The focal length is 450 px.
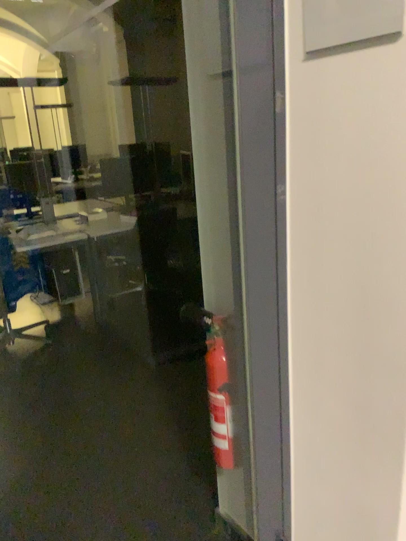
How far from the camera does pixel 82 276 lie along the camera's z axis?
3689mm

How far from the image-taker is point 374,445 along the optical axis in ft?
3.28

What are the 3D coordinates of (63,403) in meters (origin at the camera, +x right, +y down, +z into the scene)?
(-0.79, 0.80, 2.58)

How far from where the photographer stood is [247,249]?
1031 millimetres

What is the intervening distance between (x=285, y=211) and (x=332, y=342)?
0.32 metres

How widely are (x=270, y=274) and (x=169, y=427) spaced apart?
5.01 feet

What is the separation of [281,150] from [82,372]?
233 centimetres

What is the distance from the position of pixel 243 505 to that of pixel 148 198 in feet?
10.6

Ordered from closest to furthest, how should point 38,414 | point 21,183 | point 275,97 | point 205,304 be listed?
point 275,97
point 205,304
point 38,414
point 21,183

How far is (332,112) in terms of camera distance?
2.92 feet

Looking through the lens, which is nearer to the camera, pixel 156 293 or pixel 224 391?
pixel 224 391

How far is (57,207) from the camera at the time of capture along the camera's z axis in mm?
4191

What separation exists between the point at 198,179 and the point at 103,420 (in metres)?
1.57

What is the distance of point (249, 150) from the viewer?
3.19 feet

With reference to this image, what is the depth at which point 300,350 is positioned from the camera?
43.8 inches

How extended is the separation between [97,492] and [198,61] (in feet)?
5.69

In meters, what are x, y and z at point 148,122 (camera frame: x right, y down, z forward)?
(-0.55, -1.43, 4.54)

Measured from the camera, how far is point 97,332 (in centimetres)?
351

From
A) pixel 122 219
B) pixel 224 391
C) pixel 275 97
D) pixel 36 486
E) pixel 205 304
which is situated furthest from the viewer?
pixel 122 219

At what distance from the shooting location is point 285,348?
1.12 m

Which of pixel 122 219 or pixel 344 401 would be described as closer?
pixel 344 401

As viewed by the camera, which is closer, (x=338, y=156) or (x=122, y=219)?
(x=338, y=156)

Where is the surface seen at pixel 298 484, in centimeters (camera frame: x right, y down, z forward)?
(26, 59, 121)
